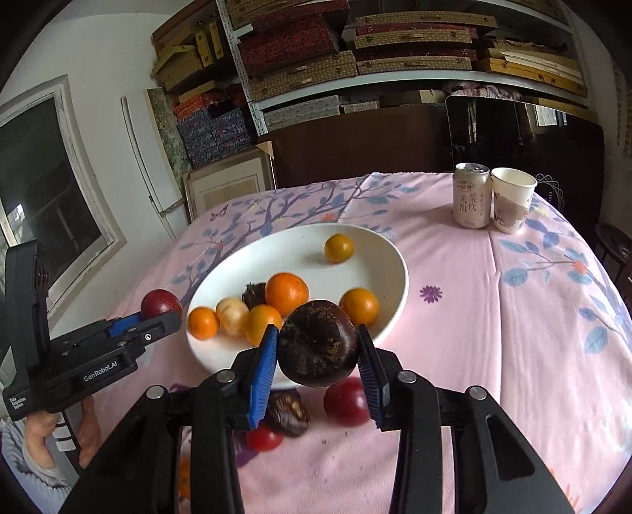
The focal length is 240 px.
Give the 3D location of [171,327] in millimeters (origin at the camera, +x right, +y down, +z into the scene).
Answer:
(-117, 46, 167)

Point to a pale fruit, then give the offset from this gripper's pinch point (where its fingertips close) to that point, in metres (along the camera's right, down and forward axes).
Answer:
[233, 316], offset (-0.085, 0.010, 0.099)

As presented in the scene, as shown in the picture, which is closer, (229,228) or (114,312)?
(114,312)

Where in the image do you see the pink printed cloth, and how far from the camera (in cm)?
(513, 316), 18.2 cm

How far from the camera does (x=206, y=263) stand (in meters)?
0.42

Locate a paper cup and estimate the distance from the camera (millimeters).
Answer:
(511, 200), 242 millimeters

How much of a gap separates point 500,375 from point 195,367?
1.014 feet

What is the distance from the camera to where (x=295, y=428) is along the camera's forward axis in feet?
0.48

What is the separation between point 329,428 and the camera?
16.4cm

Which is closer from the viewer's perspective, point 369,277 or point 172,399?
point 172,399

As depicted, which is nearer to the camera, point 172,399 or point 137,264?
point 172,399

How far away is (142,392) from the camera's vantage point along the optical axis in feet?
0.72

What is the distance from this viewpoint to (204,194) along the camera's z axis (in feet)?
4.26

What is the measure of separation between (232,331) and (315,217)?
0.29 meters

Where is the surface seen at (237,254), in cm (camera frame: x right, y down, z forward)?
(-11.8, -2.3, 34.6)

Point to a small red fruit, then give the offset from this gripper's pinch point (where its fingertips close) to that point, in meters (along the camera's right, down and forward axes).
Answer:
(262,437), offset (-0.042, 0.088, 0.017)

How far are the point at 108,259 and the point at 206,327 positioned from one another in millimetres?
1214

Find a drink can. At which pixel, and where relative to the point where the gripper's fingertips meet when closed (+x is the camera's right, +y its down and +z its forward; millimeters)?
[472, 196], offset (216, -140, 152)

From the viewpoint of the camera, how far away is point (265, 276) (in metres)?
0.33

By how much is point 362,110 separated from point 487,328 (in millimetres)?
1111

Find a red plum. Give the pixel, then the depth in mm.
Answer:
(345,401), 151 mm

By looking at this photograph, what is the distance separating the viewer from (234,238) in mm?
471

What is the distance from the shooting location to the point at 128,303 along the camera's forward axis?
1.211 ft
